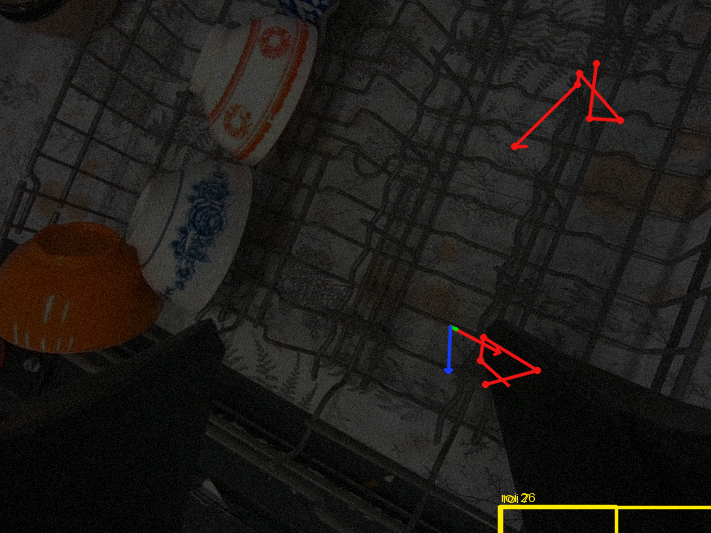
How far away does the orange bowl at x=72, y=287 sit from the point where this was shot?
31.6 cm or so.
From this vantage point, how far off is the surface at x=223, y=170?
That's 32.8 cm.
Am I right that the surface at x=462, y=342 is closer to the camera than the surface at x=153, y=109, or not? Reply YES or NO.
YES
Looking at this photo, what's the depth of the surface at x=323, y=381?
That's 36.1 cm.
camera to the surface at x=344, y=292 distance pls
About 36.8 cm.
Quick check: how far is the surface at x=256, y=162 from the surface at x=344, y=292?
My estimate is 11.6 cm.
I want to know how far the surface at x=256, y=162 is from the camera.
Depth: 34.7 cm.
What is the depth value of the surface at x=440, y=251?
35.0 cm, roughly.
